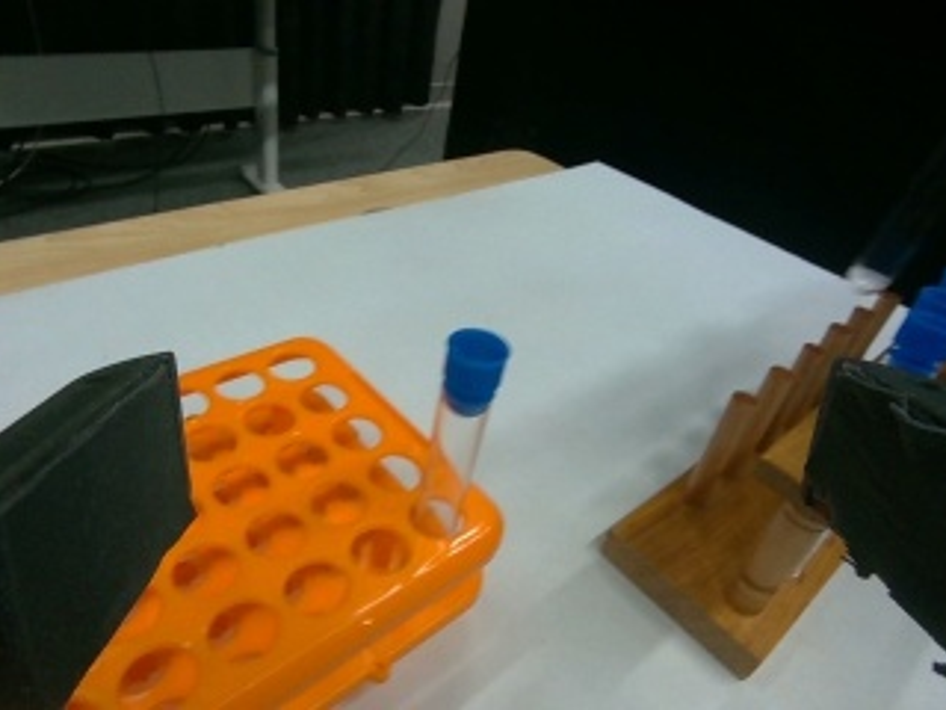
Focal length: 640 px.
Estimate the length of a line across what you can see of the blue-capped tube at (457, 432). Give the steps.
Actual size ≈ 1.4 cm
Edges: (433, 425), (481, 439)
Size in pixels = √((481 - 433)² + (439 - 425)²) = 50 px
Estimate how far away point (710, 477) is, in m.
0.263
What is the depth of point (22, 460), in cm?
6.0
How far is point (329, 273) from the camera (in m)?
0.407
